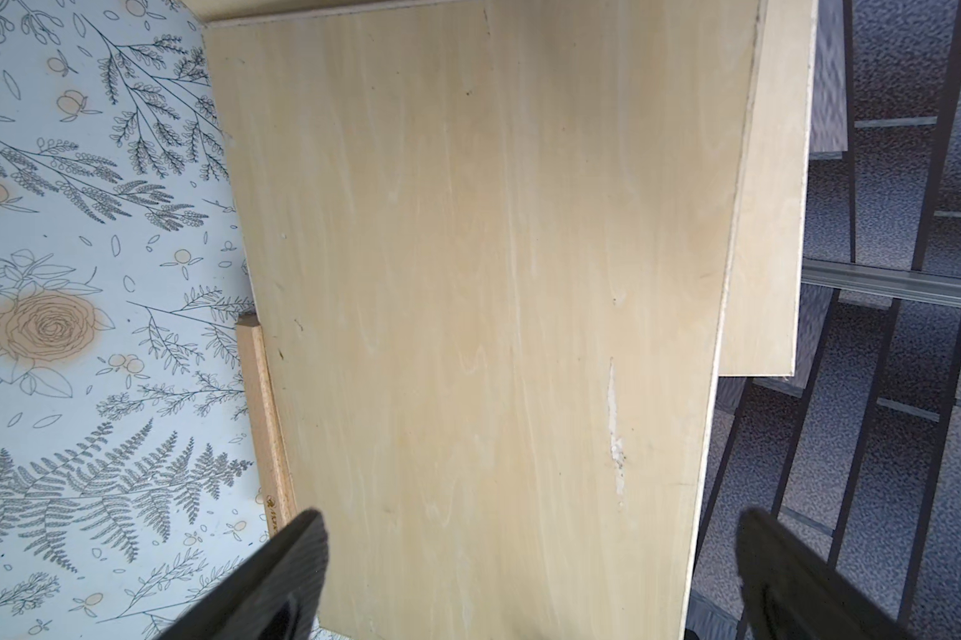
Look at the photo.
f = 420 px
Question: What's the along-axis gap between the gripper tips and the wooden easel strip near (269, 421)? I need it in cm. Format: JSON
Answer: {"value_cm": 17.8}

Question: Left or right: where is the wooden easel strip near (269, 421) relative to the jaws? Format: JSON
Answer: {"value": "left"}

